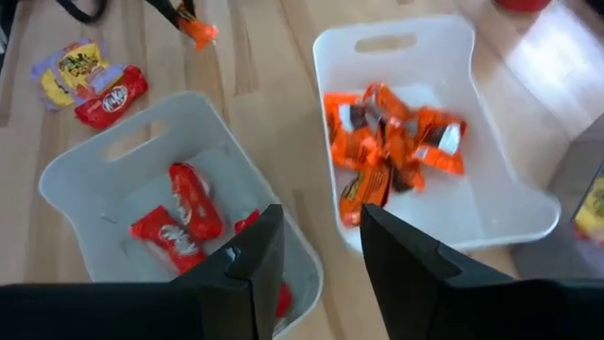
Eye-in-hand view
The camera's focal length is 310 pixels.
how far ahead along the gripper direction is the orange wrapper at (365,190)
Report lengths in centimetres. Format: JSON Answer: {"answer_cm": 14.2}
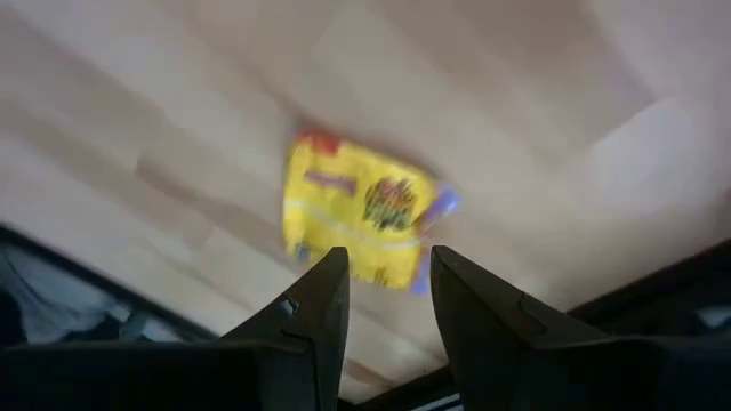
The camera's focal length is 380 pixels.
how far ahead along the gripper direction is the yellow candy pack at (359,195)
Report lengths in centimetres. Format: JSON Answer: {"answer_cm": 6.1}
